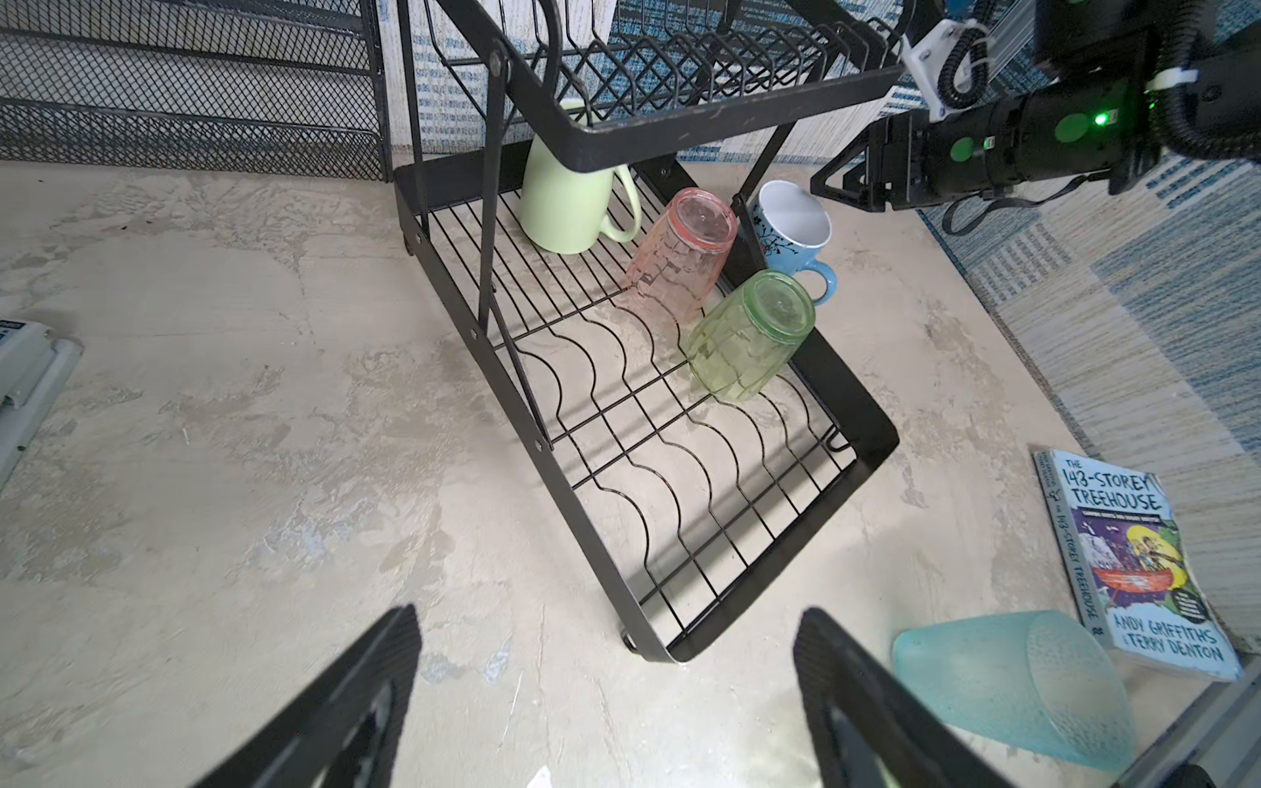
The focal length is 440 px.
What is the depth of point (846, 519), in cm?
41.7
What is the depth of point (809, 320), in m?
0.352
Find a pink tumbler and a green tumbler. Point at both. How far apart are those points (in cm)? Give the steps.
Pink tumbler: pixel (676, 266), depth ≈ 38.8 cm
Green tumbler: pixel (746, 337), depth ≈ 35.9 cm
Difference across the image ≈ 8.0 cm
Depth difference = 38.8 − 35.9 = 2.9 cm
Straight-line distance = √(difference across the image² + depth difference²) = √(8.0² + 2.9²) = 8.5 cm
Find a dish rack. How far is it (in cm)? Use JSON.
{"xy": [693, 488], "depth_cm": 38.1}
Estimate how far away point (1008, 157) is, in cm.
30.1
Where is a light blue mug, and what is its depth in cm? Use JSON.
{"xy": [790, 217], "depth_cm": 46.0}
